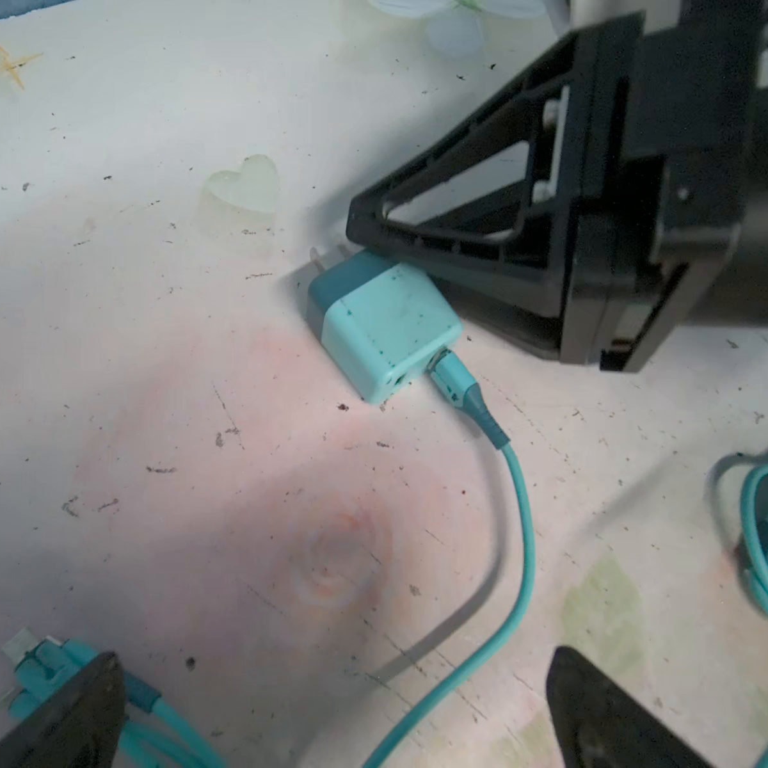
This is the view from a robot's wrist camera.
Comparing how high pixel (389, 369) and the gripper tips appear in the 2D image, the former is higher.
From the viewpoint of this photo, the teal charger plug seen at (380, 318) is 151mm away.
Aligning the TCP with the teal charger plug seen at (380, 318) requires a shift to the right.
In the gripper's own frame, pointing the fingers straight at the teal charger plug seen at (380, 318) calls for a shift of 19mm right and 49mm up.
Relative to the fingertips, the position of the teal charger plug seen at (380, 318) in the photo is higher.
